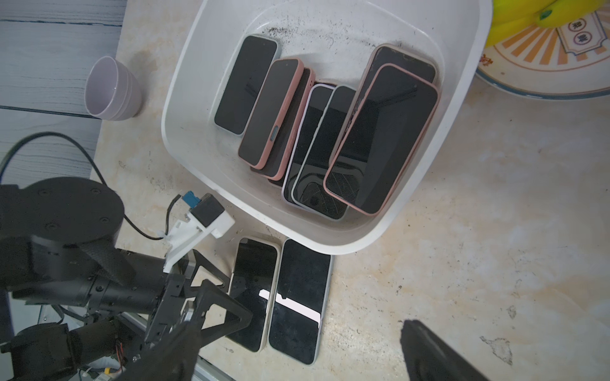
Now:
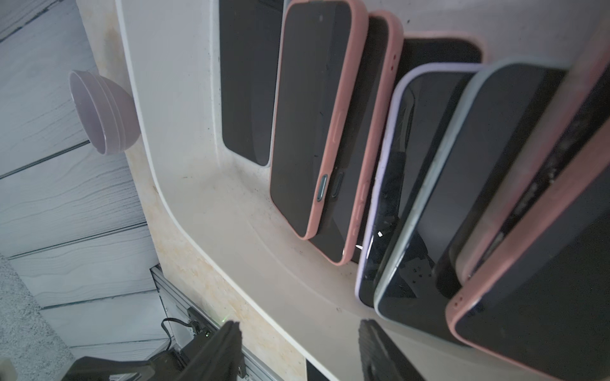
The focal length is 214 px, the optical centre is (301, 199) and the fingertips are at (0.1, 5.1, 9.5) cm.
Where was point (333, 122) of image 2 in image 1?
[284, 101]
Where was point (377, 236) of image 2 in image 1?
[295, 154]
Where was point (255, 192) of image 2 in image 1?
[226, 156]
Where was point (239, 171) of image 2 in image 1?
[217, 142]
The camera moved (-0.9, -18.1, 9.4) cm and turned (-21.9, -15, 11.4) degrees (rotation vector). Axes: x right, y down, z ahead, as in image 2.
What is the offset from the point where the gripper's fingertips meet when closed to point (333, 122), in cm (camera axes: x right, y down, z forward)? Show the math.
Same point in image 1: (284, 101)
Lens distortion: small, but non-square pixels can throw off triangulation
Estimated depth ≈ 14.5 cm
Right of the camera ≈ 2.2 cm
Down from the camera ≈ -4.9 cm
Offset = (right, down, depth) - fingertips = (2.2, -4.9, 14.5) - (0.1, 5.1, 9.5) = (2.1, -10.0, 5.0) cm
Between the fingers? no
